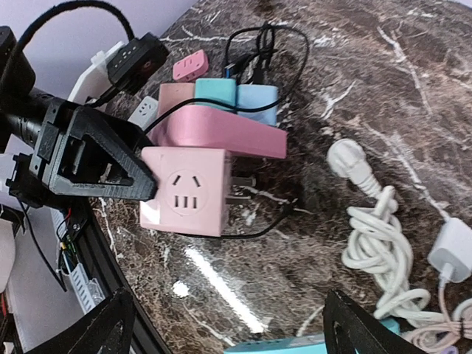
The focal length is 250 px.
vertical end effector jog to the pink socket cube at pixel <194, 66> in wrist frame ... 3.4 inches up
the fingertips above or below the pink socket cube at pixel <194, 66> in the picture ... below
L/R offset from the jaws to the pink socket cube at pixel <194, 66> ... 2.4 inches to the left
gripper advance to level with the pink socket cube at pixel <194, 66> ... 15.1 inches
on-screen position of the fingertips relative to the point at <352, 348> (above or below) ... above
